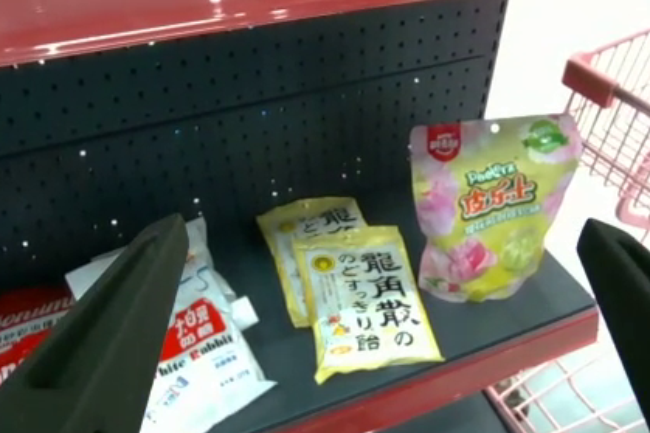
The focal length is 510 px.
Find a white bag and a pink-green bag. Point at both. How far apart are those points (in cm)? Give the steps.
White bag: at (188, 356), depth ~ 49.6 cm
Pink-green bag: at (492, 202), depth ~ 51.8 cm
Offset across the image ~ 33.8 cm
Depth offset = 51.8 - 49.6 = 2.2 cm
Total distance = sqrt(offset across the image**2 + depth offset**2) = sqrt(33.8**2 + 2.2**2) = 33.9 cm
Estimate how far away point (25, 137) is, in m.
0.512
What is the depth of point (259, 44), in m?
0.544
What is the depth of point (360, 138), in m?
0.666
